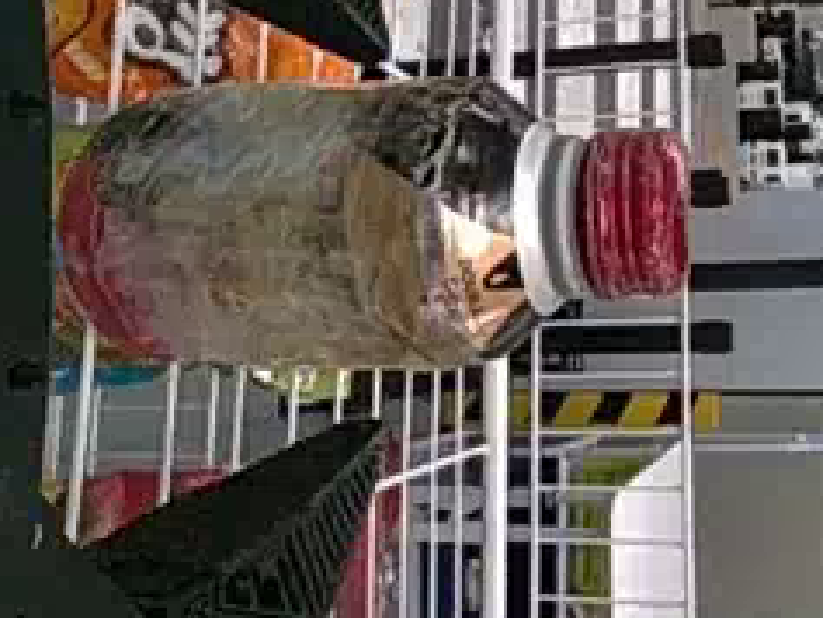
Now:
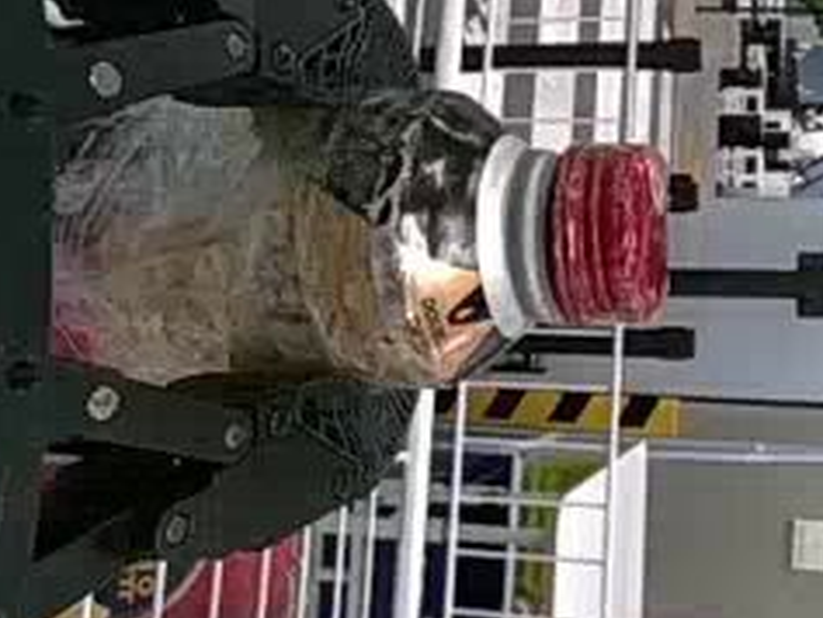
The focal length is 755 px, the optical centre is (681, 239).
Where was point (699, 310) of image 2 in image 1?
[736, 303]
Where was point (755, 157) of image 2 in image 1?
[777, 150]
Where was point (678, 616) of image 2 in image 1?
[731, 608]
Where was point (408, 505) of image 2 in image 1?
[486, 496]
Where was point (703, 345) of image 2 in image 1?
[741, 337]
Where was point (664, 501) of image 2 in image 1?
[709, 496]
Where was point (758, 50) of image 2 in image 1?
[774, 42]
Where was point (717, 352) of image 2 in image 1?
[755, 344]
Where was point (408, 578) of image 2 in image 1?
[491, 565]
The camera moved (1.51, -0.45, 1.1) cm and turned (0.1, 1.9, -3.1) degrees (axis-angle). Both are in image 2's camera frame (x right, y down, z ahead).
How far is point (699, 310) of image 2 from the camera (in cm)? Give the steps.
Match in image 1: (736, 303)
Lens distortion: small
Without the rotation = (736, 303) rotated by (-0.1, -1.9, 3.1) degrees = (707, 306)
Shift in x = 707 − 699 = 8 px, too small to triangulate
Estimated depth ≈ 204.6 cm
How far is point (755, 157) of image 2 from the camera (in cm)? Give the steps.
Match in image 1: (777, 150)
Lens distortion: small
Without the rotation = (777, 150) rotated by (-0.1, -1.9, 3.1) degrees = (756, 156)
Shift in x = 756 − 755 = 1 px, too small to triangulate
Estimated depth ≈ 889.0 cm
